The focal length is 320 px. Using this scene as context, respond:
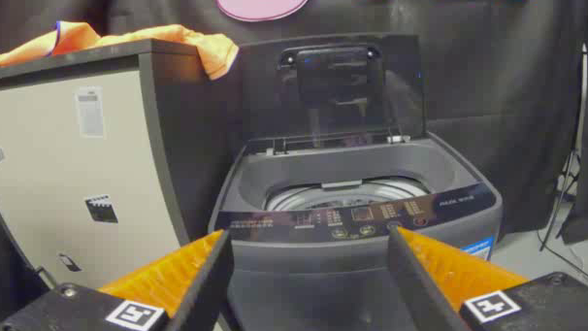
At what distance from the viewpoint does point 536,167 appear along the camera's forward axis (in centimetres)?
87.4

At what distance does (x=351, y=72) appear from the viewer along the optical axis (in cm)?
54.5

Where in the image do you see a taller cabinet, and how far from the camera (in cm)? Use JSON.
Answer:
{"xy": [72, 181], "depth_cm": 34.1}

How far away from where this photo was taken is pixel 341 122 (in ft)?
1.953

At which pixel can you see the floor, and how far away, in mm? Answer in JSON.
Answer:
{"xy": [521, 256], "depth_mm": 1045}

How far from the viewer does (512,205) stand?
3.078ft

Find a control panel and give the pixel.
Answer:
(354, 221)

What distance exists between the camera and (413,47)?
1.743 feet

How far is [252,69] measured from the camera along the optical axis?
0.554m

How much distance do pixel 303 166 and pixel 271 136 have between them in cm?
10.0

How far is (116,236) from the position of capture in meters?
0.374

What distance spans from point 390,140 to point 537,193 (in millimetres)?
817

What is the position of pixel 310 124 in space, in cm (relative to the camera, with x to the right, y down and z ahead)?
(3.0, -8.8, 60.0)

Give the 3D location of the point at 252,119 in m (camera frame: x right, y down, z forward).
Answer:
(-0.080, -0.099, 0.602)

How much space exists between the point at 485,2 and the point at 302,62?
24.18 inches

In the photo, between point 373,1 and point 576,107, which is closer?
point 373,1

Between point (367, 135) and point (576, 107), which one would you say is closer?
point (367, 135)

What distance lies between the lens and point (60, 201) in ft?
1.176

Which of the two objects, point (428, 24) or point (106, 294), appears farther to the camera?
point (428, 24)

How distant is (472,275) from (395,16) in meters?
0.775
